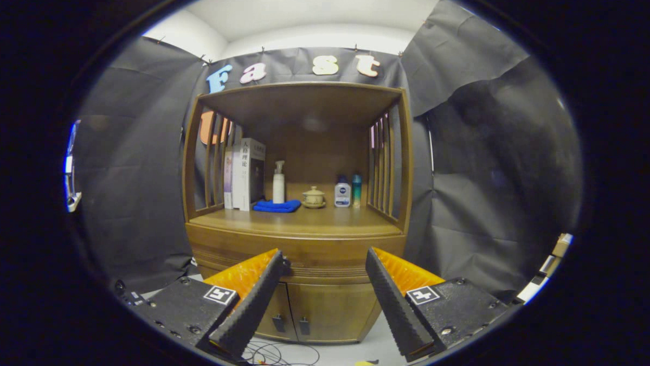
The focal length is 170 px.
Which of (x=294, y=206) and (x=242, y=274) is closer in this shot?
(x=242, y=274)

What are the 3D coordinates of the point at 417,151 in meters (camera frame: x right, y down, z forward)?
(0.568, -0.221, 0.948)

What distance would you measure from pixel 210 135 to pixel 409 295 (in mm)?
601

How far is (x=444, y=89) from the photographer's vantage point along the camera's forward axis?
2.076ft

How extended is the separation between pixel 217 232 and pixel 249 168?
10.74 inches

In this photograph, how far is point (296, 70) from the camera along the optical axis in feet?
3.480

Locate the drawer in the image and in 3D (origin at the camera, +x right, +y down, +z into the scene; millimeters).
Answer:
(297, 256), at (-60, 184, 349)

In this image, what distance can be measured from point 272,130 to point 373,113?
0.425 metres

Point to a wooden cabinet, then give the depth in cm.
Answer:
(322, 305), 35.0 cm

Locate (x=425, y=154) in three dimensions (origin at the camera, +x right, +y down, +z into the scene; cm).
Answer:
(62.4, -20.4, 93.9)

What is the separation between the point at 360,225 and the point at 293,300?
11.71 inches

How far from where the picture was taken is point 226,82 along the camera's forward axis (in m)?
1.041

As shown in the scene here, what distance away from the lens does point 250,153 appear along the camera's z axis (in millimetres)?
541

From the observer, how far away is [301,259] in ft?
1.145

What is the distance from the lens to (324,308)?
350mm

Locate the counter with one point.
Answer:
[300,220]

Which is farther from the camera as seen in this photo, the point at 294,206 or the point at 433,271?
the point at 433,271

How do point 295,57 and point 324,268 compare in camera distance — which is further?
point 295,57

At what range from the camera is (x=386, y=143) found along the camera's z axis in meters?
0.485

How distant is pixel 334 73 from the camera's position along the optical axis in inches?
42.03
